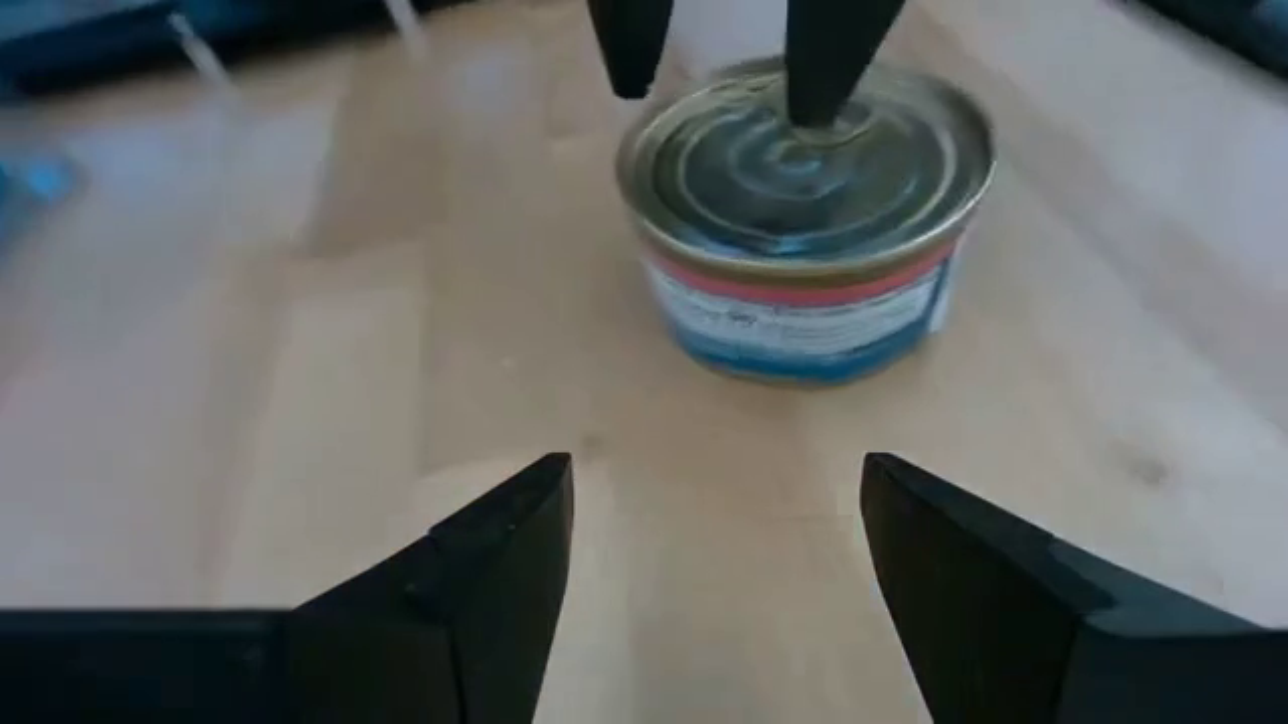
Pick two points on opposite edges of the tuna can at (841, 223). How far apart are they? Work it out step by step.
Physical span ≈ 8.1 cm
Opposite edges: (632, 211), (965, 231)
Span in the image = sqrt((965 - 632)^2 + (231 - 211)^2) = 334 px
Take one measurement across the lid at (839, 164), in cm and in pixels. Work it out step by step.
Physical span ≈ 9.3 cm
Opposite edges: (620, 164), (991, 164)
Span in the image = 991 - 620 = 371 px
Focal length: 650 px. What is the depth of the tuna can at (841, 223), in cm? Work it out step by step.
Distance = focal length * physical span / span in the image = 650 * 8.1 / 334 = 15.8 cm
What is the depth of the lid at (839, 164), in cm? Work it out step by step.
Distance = focal length * physical span / span in the image = 650 * 9.3 / 371 = 16.3 cm
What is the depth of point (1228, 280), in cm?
21.4
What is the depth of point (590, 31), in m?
0.354
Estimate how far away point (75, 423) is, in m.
0.211
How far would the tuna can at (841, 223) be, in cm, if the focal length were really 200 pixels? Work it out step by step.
Distance = focal length * physical span / span in the image = 200 * 8.1 / 334 = 4.9 cm
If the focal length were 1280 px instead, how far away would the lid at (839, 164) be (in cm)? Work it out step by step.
Distance = focal length * physical span / span in the image = 1280 * 9.3 / 371 = 32.1 cm
